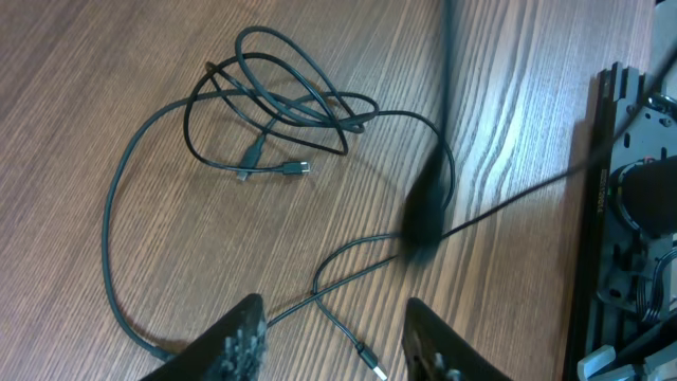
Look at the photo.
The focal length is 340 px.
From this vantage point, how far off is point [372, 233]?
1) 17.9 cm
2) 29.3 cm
2
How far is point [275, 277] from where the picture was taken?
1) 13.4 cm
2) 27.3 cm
2
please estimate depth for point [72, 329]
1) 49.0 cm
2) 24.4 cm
2
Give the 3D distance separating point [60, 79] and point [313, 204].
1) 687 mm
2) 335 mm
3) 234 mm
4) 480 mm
3
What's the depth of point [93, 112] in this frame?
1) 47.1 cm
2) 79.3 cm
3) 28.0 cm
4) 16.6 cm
3
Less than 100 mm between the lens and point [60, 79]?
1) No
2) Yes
1
